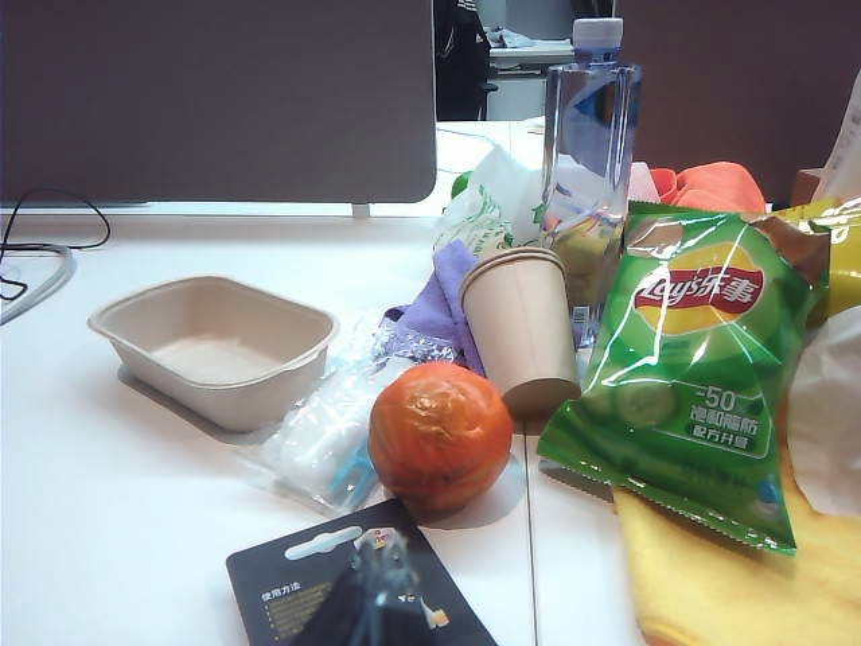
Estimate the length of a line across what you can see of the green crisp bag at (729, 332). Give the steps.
Actual size ≈ 15.6 cm
Opposite edges: (663, 506), (766, 236)
Apparent size = √((766 − 663)² + (506 − 236)²) = 289 px
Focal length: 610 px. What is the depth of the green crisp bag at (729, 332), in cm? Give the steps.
Distance = focal length × actual size / apparent size = 610 × 15.6 / 289 = 32.9 cm
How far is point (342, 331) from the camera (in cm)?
52.1
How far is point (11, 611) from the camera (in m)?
0.278
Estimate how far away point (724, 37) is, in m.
0.620
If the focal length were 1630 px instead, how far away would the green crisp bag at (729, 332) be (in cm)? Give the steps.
Distance = focal length × actual size / apparent size = 1630 × 15.6 / 289 = 88.0 cm
